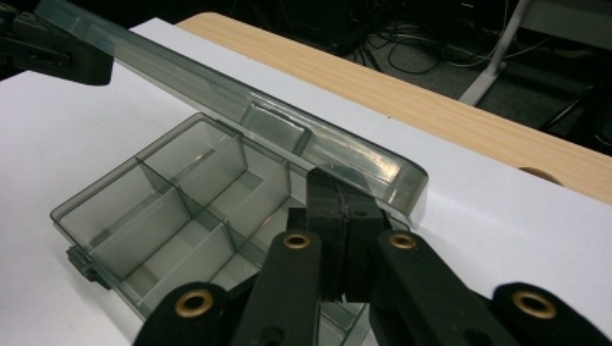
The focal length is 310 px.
From where this photo was taken, how far away is the rectangular divided organizer box at column 166, row 209?
=> 21.7 centimetres
Depth of point column 500, row 261 from the viewer?
=> 21.8 centimetres
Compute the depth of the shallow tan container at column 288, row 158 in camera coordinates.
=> no shallow tan container in this image
